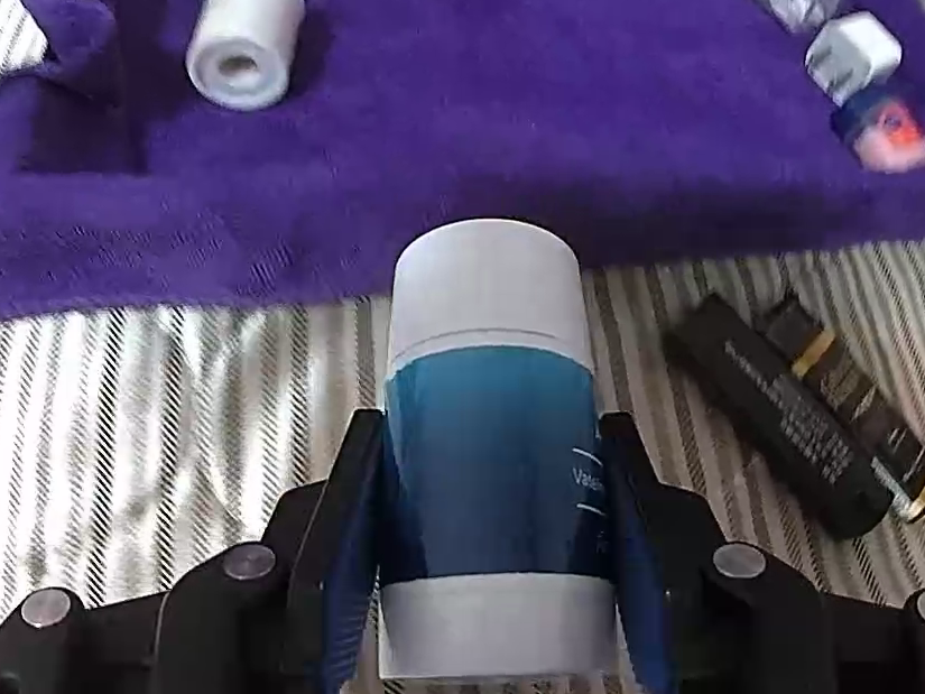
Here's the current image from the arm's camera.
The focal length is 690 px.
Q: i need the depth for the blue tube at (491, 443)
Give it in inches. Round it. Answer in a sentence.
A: The camera sees the blue tube at (491, 443) at a depth of 4 inches.
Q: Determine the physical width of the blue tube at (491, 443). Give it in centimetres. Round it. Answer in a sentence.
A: In reality, the blue tube at (491, 443) is 3 centimetres wide.
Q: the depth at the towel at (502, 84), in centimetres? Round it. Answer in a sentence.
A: The depth of the towel at (502, 84) is 21 centimetres.
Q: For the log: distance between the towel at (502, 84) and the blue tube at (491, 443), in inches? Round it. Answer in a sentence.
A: From the towel at (502, 84) to the blue tube at (491, 443) it is 5 inches.
